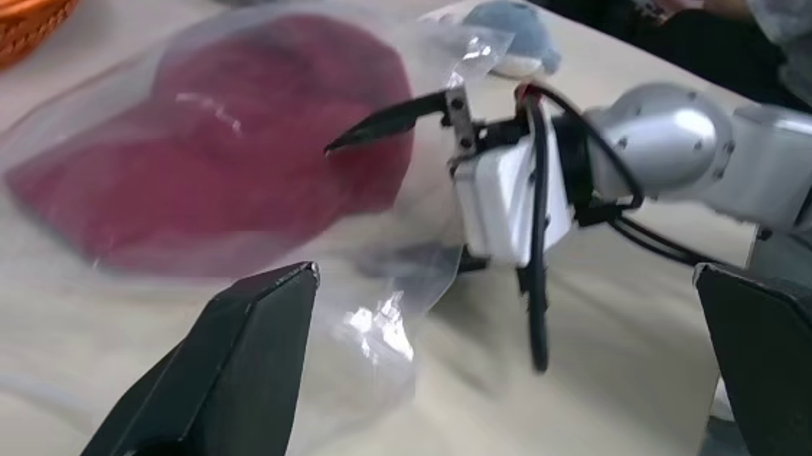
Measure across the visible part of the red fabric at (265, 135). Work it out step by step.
Actual size ≈ 22.8 cm
Endpoints: (60, 232), (404, 70)
Apparent size = √((404 − 60)² + (232 − 70)²) = 380 px
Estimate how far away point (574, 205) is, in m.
0.281
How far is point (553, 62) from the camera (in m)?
0.544
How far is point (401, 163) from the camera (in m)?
0.354
